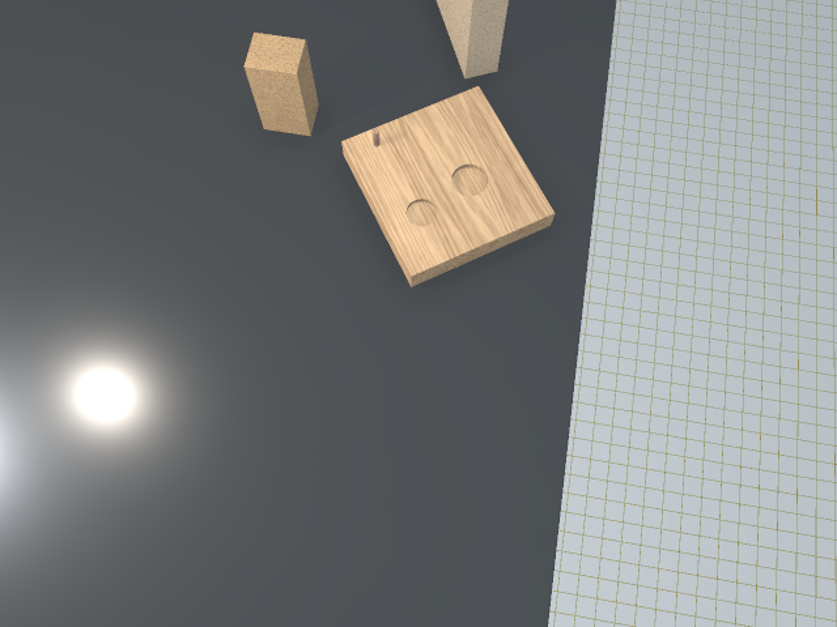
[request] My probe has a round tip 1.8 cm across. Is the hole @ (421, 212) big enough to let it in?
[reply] Yes
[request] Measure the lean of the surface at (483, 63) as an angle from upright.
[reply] 0°
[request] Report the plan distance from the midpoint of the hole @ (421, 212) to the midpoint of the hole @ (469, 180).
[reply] 7.7 cm
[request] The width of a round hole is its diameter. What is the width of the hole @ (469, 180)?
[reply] 4.7 cm
